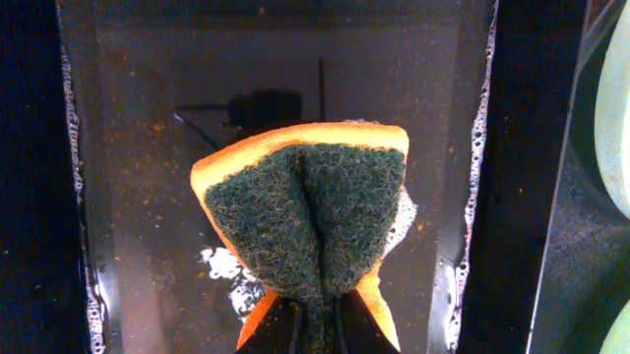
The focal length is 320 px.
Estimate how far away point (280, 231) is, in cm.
7.9
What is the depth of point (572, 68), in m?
0.110
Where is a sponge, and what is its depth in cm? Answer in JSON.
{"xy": [296, 188], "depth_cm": 8.1}
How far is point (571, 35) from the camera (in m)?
0.110
